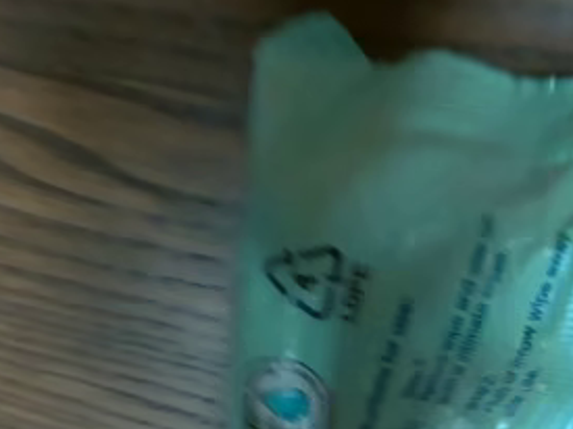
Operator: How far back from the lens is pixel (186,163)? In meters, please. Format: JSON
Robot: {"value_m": 0.098}
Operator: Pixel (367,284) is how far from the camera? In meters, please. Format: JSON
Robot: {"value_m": 0.074}
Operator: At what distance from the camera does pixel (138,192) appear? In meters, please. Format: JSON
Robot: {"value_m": 0.101}
